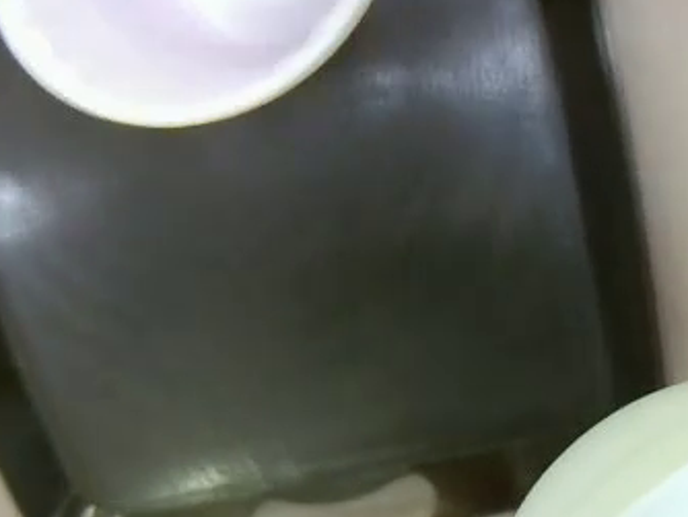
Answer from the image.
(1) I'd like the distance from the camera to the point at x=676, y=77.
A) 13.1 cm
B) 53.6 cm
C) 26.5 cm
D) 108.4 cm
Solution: C
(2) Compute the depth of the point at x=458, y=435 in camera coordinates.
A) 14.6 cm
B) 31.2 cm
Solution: B
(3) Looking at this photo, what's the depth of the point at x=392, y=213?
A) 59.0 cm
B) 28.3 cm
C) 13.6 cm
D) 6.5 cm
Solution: B
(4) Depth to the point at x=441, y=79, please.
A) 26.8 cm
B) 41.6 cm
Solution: A
